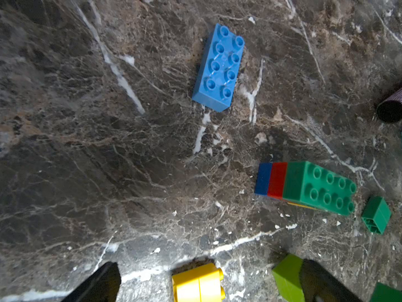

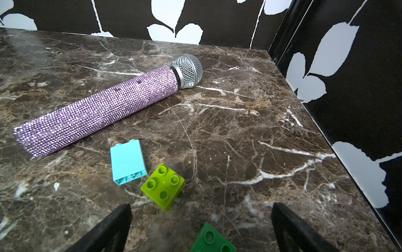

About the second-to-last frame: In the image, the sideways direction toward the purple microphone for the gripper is right.
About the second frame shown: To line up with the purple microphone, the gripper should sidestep left.
